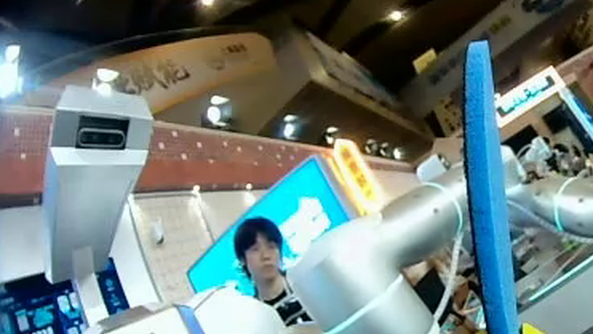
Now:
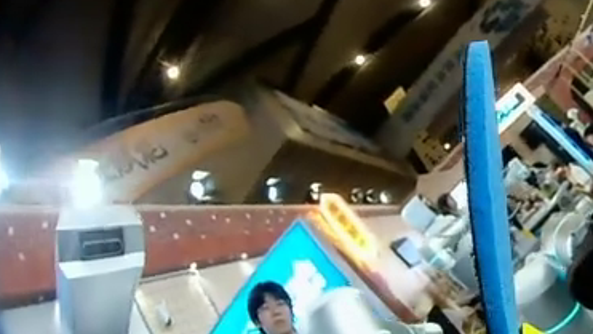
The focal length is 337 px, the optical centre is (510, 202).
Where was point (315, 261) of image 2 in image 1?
[323, 200]
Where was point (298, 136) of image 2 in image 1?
[322, 79]
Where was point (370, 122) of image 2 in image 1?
[396, 78]
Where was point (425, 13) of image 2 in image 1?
out of view
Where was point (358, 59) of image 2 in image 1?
[395, 16]
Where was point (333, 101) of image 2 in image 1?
[362, 52]
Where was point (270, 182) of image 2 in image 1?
[288, 119]
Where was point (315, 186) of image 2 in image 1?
[332, 130]
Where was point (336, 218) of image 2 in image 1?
[347, 164]
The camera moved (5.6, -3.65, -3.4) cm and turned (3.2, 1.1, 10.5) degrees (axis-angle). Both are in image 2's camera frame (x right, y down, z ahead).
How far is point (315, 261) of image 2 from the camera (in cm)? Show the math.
Same point in image 1: (323, 200)
Lens distortion: too large to triangulate
Estimated depth ≈ 133.4 cm
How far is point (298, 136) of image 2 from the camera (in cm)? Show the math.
Same point in image 1: (322, 79)
Lens distortion: too large to triangulate
Estimated depth ≈ 418.2 cm
